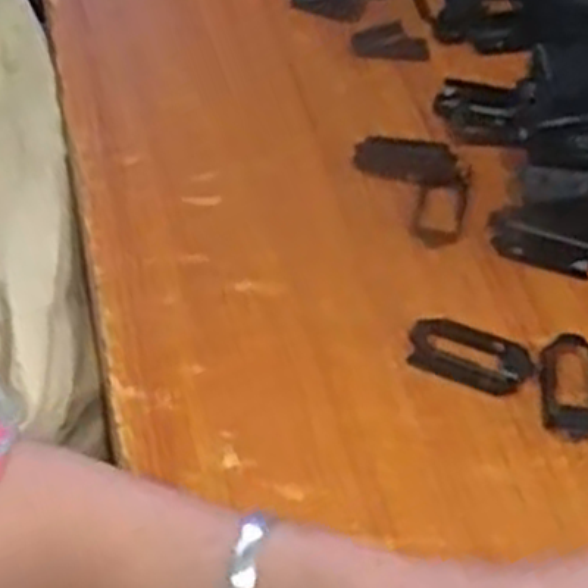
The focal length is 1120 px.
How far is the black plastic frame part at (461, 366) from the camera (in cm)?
45.8
